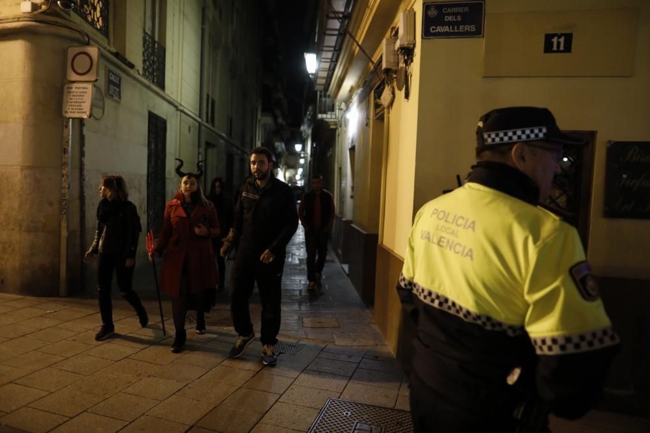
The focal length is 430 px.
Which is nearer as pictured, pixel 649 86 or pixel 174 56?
pixel 649 86

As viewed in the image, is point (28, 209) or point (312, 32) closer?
point (28, 209)

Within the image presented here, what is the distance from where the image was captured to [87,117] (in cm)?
621

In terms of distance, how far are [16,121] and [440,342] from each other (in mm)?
7038

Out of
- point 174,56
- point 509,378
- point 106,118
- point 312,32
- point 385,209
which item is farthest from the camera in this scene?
point 312,32

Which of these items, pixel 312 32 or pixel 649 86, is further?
pixel 312 32

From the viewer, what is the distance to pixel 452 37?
404 centimetres

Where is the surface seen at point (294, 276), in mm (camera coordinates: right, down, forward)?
(-619, 1238, 8898)

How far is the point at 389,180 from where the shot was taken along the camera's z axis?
5547mm

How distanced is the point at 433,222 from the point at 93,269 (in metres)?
6.78

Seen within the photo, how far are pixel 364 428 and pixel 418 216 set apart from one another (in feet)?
6.49

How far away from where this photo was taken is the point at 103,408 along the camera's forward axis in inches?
131

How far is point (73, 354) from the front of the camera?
4.36m

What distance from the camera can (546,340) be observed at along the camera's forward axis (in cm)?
135

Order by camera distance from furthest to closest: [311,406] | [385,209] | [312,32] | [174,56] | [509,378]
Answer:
[312,32] > [174,56] > [385,209] > [311,406] > [509,378]

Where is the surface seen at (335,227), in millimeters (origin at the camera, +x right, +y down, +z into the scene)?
(292, 320, 12602)

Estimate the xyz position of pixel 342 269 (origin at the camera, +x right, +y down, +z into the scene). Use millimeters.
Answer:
(393, 1202, 9922)

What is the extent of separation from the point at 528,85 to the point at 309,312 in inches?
162

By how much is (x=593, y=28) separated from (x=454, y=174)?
175cm

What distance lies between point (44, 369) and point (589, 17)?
588cm

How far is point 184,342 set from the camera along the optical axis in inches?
187

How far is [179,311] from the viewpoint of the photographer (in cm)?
467

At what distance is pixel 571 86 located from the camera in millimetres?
3936
